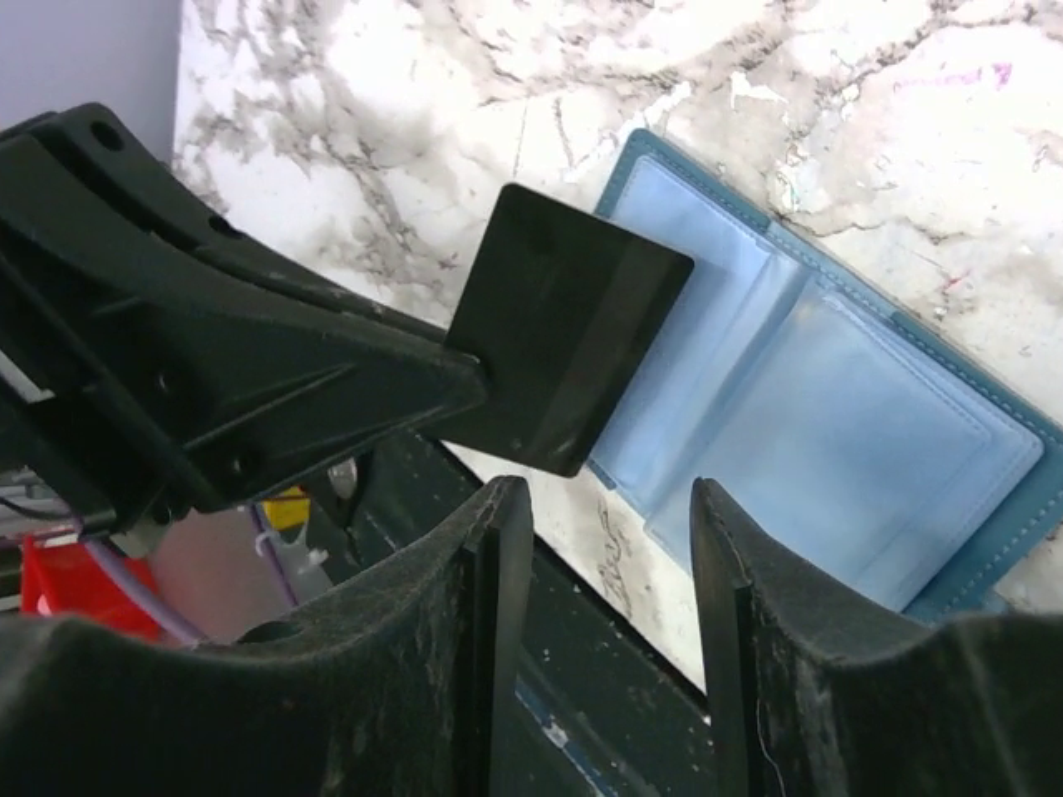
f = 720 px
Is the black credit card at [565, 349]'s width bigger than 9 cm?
nope
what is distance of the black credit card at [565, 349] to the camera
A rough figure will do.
20 cm
